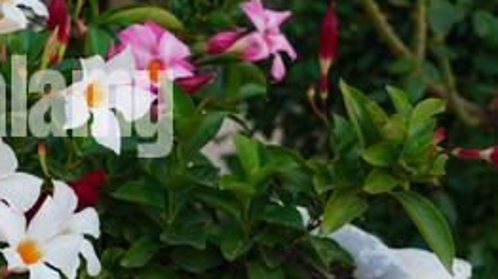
the pink flower bud at <327, 48> grip opening - 1 cm
length of the pink flower bud at <327, 48> - 7 cm
distance camera to the pink flower bud at <327, 48> - 127 cm
